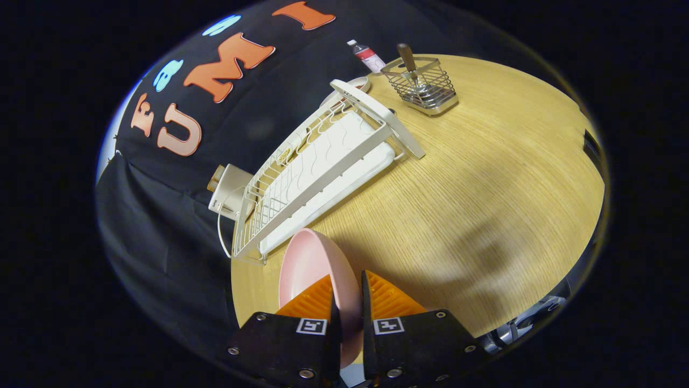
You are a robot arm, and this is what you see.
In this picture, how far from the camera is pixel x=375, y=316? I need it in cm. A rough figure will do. Estimated at 8 cm.
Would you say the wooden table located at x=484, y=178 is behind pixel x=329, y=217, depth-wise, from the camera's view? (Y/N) N
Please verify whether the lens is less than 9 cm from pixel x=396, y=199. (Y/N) N
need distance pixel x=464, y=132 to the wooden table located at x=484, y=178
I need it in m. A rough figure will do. My estimate is 0.09 m.
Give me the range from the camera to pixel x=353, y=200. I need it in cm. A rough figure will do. I'd say 25 cm.
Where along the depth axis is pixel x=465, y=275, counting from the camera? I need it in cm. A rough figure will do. 12 cm or so.
